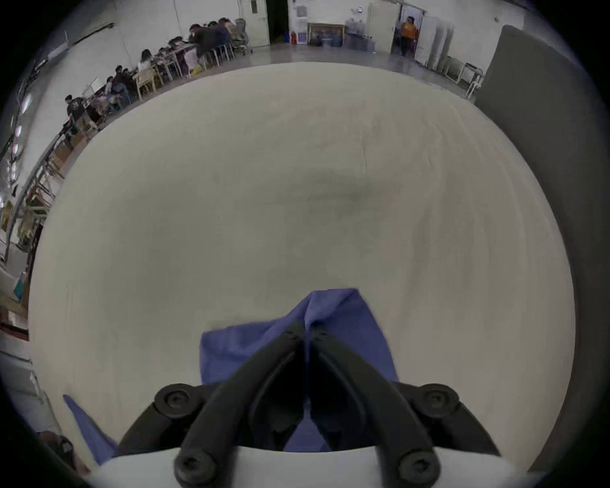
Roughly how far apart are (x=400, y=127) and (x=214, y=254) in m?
0.542

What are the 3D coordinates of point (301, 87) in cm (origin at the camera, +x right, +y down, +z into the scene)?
(-0.9, -41.0, 37.4)

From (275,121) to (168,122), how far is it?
0.342 metres

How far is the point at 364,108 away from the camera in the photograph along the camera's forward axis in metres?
0.368

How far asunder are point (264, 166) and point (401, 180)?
311mm

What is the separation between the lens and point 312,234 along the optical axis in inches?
13.97

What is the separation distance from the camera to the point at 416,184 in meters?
0.387

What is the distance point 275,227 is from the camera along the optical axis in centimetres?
35.0

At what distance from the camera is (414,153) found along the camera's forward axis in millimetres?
390

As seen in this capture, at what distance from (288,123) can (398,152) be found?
0.896 feet

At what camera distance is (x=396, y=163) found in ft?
1.282

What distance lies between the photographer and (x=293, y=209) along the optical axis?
0.352 m

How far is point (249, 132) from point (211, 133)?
10.2 cm

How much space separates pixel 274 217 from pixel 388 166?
0.958ft

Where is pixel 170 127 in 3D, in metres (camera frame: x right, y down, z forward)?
(-0.385, -0.333, 0.371)

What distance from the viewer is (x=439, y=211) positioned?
381 millimetres

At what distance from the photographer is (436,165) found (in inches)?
15.39

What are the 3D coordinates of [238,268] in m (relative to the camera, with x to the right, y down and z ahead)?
(-0.128, 0.046, 0.339)
